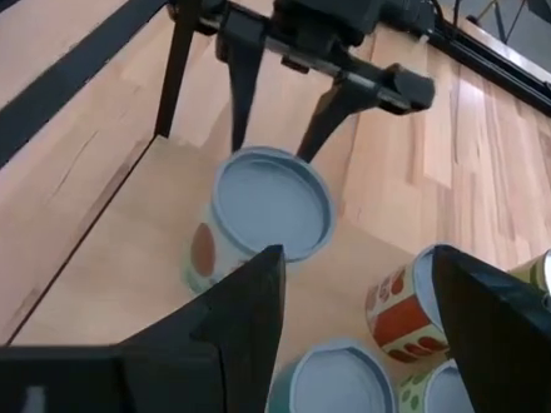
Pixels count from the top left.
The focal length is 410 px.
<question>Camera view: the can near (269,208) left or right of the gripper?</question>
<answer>Left</answer>
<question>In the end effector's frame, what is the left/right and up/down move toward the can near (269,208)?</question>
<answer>4.1 centimetres left, then 3.0 centimetres down</answer>
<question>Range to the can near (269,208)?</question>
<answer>Approx. 21.8 centimetres</answer>
